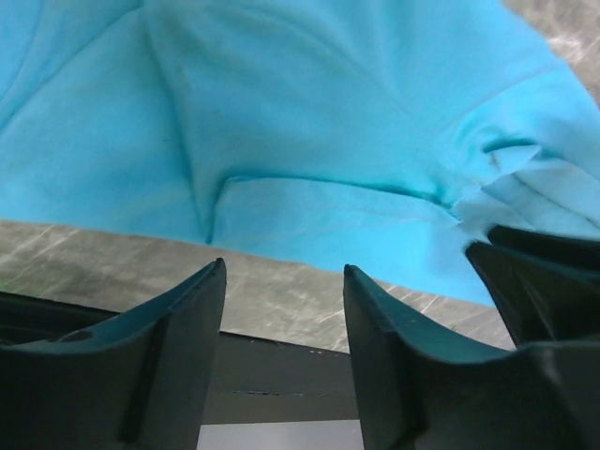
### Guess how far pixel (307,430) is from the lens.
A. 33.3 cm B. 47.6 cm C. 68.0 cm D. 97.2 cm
B

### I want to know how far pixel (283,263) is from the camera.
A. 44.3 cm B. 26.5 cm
B

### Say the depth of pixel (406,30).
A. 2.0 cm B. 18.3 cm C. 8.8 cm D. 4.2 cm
B

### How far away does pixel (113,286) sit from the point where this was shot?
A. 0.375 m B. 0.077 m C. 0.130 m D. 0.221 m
D

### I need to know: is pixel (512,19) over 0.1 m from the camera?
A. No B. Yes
B

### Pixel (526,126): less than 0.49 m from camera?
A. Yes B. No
A

